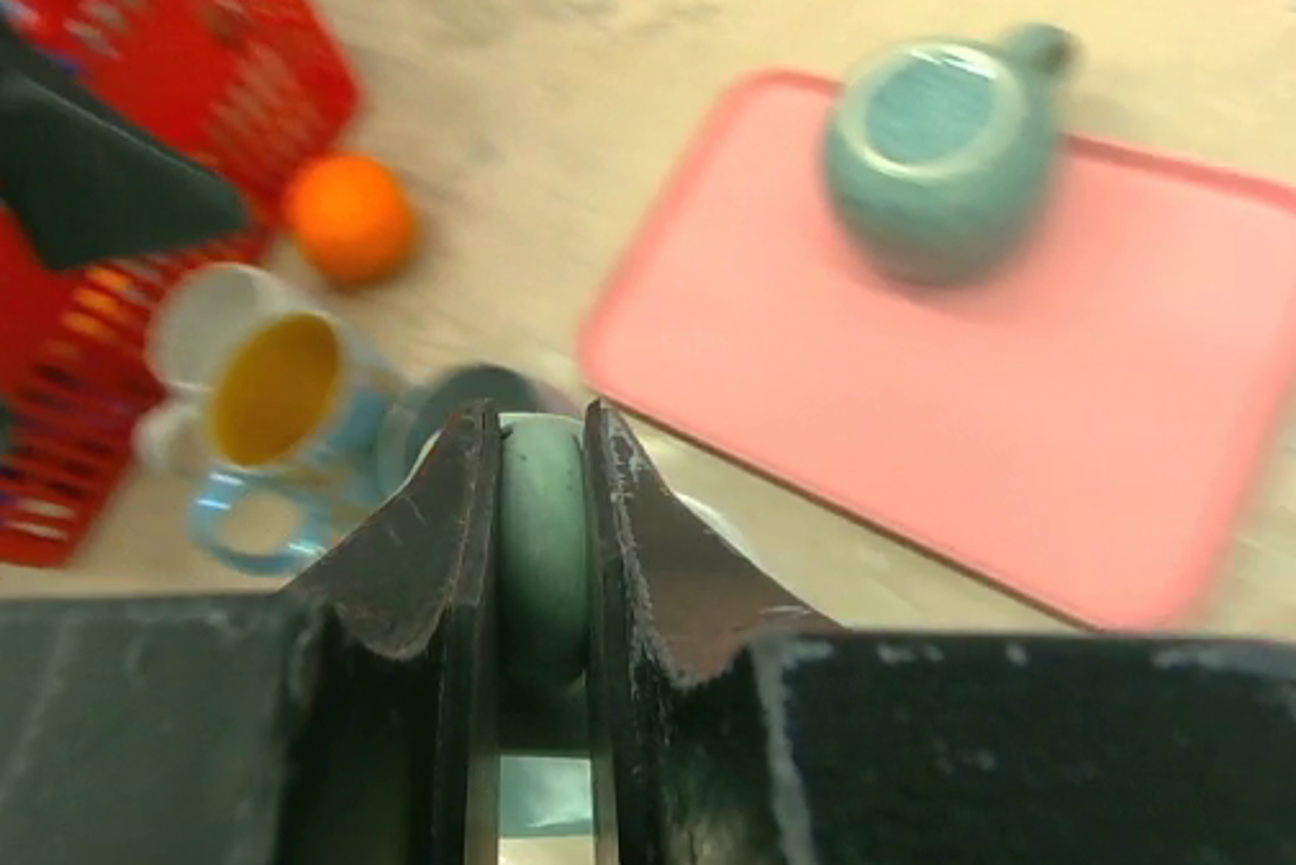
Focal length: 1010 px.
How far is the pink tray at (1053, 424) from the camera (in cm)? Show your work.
True size ≈ 30.9 cm
Edges: (671, 184), (1267, 440)
Size in the image = sqrt((1267 - 671)^2 + (440 - 184)^2) = 649 px
Depth = focal length * true size / size in the image = 1010 * 30.9 / 649 = 48.1 cm
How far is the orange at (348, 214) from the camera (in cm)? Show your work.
True size ≈ 7.9 cm
Edges: (321, 159), (381, 279)
Size in the image = sqrt((381 - 321)^2 + (279 - 159)^2) = 134 px
Depth = focal length * true size / size in the image = 1010 * 7.9 / 134 = 59.5 cm
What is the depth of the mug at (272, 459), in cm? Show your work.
True size ≈ 12.3 cm
Edges: (193, 536), (378, 358)
Size in the image = sqrt((378 - 193)^2 + (536 - 358)^2) = 257 px
Depth = focal length * true size / size in the image = 1010 * 12.3 / 257 = 48.3 cm
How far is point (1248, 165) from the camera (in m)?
0.47
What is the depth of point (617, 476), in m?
0.11
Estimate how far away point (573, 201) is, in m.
0.61
